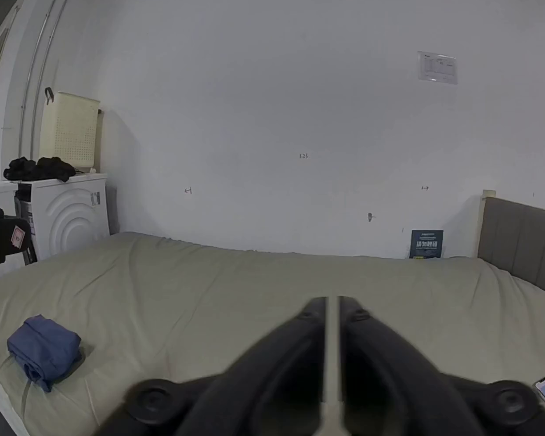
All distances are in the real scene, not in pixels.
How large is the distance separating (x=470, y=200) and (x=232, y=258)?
3.985ft

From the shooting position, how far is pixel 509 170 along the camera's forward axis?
885 millimetres

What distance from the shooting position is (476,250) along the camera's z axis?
978mm

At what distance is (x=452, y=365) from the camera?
38.3 centimetres

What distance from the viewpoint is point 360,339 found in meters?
0.075

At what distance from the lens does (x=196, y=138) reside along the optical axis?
131.0 centimetres

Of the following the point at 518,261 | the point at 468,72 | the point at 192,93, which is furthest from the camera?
the point at 192,93

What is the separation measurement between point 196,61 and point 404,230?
148.5 centimetres

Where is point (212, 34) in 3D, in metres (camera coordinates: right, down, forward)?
(-0.410, -1.029, 1.176)

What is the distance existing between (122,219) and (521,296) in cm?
212.3

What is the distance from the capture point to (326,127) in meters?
1.122

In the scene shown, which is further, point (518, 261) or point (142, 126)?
point (142, 126)

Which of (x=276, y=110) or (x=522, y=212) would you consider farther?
(x=276, y=110)

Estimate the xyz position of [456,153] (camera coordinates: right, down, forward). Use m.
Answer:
(0.896, -0.313, 0.966)

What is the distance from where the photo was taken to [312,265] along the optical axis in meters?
1.038

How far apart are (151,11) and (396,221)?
6.963 feet

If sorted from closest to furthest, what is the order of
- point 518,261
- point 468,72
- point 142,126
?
point 518,261
point 468,72
point 142,126

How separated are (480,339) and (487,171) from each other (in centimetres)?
96.1

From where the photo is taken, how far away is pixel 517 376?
10.71 inches

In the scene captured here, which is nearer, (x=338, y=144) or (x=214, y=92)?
(x=338, y=144)

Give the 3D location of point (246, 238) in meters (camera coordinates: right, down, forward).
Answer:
(-0.142, 0.110, 1.334)

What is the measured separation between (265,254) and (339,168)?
0.540 m

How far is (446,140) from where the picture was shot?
0.970 meters
